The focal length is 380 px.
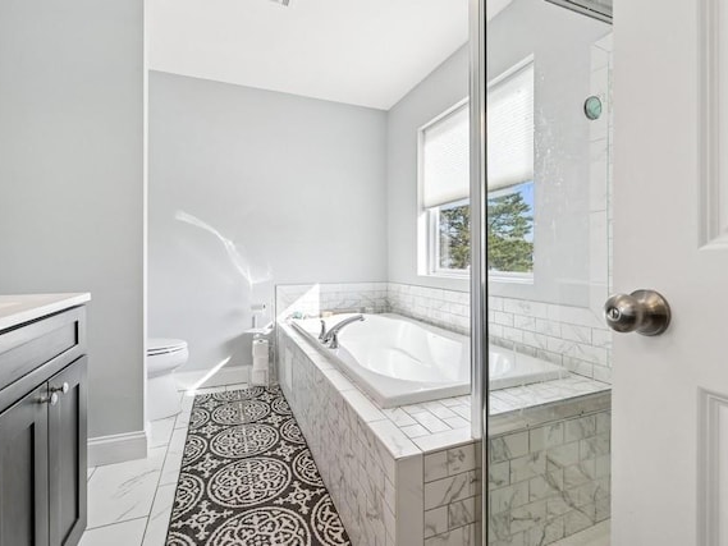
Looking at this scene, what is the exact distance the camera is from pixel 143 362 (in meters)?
1.98

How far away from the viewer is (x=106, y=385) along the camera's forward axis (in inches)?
75.7

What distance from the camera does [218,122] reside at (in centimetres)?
314

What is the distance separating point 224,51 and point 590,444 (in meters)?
3.07

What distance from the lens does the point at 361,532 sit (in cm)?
129

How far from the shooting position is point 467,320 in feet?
8.36

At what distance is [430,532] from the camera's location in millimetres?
1073

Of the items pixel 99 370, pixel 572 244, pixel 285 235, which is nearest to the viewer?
pixel 572 244

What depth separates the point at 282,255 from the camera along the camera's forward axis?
3328 mm

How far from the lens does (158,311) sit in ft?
9.77

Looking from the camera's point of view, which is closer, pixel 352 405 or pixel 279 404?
pixel 352 405

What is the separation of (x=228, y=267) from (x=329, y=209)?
1.02 meters

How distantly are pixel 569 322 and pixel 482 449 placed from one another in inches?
21.7

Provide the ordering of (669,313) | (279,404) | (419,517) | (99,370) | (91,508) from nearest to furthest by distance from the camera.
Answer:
(669,313)
(419,517)
(91,508)
(99,370)
(279,404)

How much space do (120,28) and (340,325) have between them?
1.90 metres

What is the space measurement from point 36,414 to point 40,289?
1091 mm

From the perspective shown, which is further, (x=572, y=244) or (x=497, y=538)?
(x=572, y=244)

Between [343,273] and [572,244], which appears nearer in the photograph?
[572,244]

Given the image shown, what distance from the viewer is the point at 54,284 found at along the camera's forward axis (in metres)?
1.83

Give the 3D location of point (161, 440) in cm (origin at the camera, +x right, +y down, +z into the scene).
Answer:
(-113, 94, 217)

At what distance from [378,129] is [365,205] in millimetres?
735

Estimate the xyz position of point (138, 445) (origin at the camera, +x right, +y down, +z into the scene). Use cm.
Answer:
(-115, 88, 197)

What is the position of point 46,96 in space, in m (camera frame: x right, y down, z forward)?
(-1.48, -0.83, 1.82)
